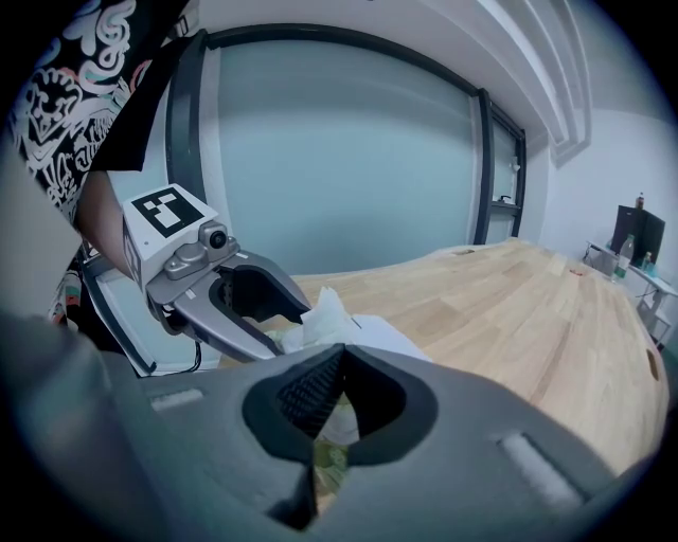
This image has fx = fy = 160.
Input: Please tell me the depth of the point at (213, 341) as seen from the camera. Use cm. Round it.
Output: Estimated at 9 cm.
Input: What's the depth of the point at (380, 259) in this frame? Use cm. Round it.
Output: 90 cm from the camera.
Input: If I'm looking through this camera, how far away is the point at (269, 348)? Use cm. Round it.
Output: I'd say 10 cm.
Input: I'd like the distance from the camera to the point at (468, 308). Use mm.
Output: I'd say 247 mm.
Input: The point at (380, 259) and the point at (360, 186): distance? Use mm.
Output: That's roughly 412 mm.
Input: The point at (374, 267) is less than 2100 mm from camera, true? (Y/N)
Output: Y.
